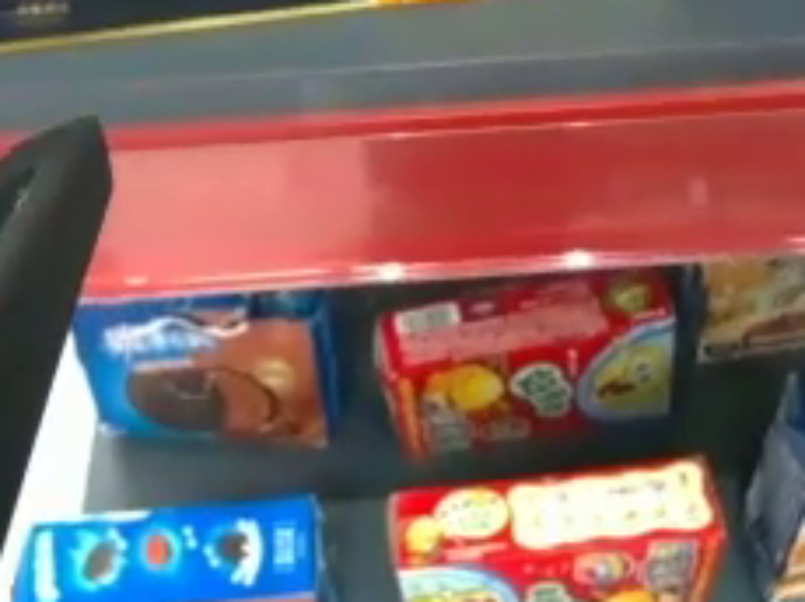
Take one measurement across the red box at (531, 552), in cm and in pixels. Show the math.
Actual size ~ 14.8 cm
Edge pixels: (397, 568), (724, 531)
Size in the image = sqrt((724 - 397)**2 + (568 - 531)**2) = 329 px
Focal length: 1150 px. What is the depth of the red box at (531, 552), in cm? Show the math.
Depth = focal length * actual size / size in the image = 1150 * 14.8 / 329 = 51.7 cm
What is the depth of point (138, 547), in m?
0.516
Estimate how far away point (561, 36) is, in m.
0.250
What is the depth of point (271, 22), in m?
0.258
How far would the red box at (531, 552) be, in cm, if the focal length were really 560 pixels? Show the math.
Depth = focal length * actual size / size in the image = 560 * 14.8 / 329 = 25.2 cm
